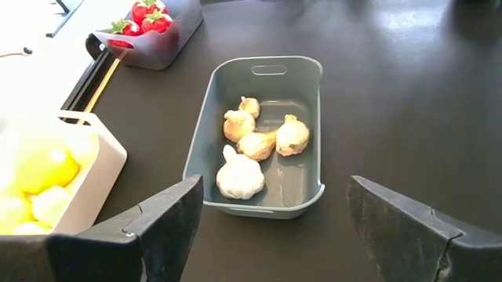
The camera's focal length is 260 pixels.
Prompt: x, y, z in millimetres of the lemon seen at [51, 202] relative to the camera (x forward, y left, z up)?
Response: (326, 262, -76)

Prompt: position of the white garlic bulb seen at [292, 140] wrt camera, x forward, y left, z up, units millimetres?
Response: (319, -49, 4)

